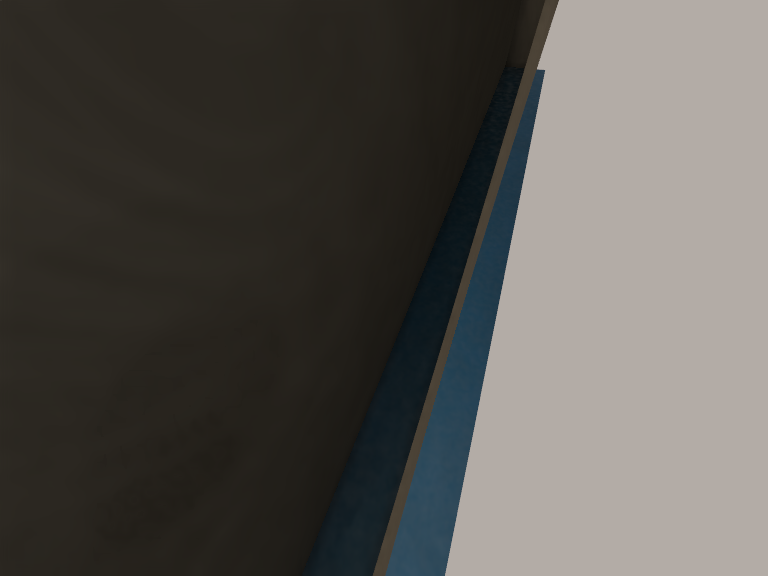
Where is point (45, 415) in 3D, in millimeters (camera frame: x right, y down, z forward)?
(-242, 91, 204)

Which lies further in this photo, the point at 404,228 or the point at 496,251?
the point at 496,251

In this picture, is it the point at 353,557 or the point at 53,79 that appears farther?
the point at 353,557

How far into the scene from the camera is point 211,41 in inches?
9.38

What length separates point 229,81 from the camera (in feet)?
0.863

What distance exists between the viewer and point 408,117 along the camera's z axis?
0.754 meters

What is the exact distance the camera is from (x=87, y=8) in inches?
6.62

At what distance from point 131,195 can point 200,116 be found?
0.091m

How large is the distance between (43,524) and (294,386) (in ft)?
1.171

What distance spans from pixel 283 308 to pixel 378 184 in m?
0.395

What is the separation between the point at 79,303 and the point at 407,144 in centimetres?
79.1

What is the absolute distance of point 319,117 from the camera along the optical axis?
40.2 cm

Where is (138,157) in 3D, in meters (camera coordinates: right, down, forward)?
(-0.183, -0.097, 0.213)

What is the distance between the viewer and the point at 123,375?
248 mm

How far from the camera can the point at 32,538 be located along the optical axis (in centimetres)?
21.8

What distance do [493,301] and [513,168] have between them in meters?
1.434

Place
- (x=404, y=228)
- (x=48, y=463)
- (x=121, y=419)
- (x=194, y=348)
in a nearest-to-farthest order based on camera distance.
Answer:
(x=48, y=463) → (x=121, y=419) → (x=194, y=348) → (x=404, y=228)

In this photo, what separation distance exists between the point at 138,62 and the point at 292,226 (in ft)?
0.755

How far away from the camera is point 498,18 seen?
185.9 cm

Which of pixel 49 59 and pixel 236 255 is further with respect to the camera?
pixel 236 255

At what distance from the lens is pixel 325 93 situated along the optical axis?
399mm

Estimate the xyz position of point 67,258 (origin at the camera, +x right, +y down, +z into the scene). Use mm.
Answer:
(-212, -20, 191)

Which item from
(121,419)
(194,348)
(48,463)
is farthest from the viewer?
(194,348)
